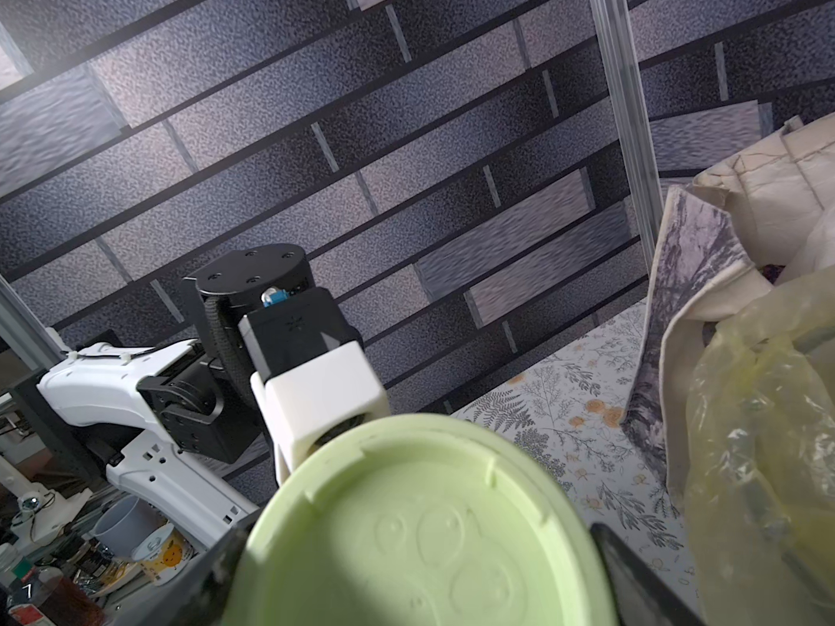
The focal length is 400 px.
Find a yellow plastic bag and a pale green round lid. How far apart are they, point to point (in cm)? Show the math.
Yellow plastic bag: at (828, 412), depth ≈ 18.6 cm
Pale green round lid: at (420, 559), depth ≈ 8.8 cm
Offset across the image ≈ 19.5 cm
Depth offset = 18.6 − 8.8 = 9.8 cm
Straight-line distance = √(offset across the image² + depth offset²) = √(19.5² + 9.8²) = 21.8 cm
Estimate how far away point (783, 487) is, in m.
0.164
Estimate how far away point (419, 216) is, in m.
0.683
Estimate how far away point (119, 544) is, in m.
0.758
